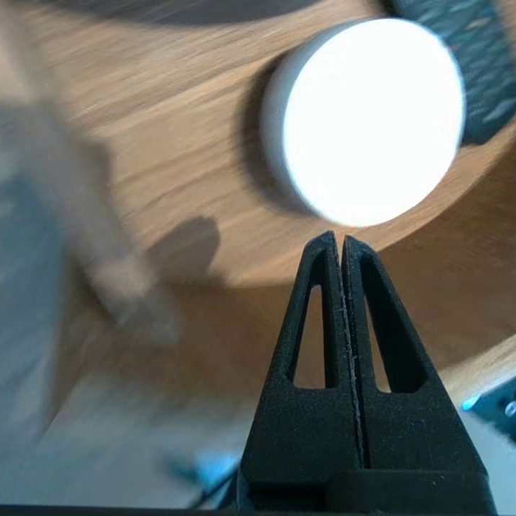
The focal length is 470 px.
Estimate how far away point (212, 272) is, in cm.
21.5
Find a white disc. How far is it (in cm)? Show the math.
Position in the image: (365, 102)
Edge pixels: (293, 190), (441, 42)
Size in pixels = √((441 − 293)² + (190 − 42)²) = 209 px
Actual size ≈ 7.9 cm
Depth = focal length × actual size / size in pixels = 470 × 7.9 / 209 = 17.8 cm
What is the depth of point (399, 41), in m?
0.168
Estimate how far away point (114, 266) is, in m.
0.143
